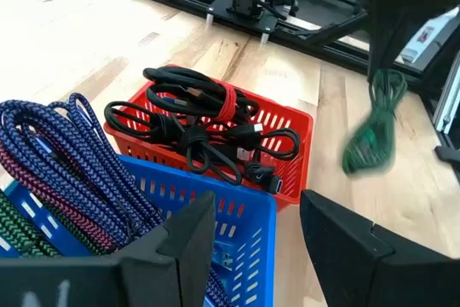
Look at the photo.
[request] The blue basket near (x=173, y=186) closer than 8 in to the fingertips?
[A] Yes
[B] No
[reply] A
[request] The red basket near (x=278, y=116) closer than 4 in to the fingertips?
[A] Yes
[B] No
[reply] B
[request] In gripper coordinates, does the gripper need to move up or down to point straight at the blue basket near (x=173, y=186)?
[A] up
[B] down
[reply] B
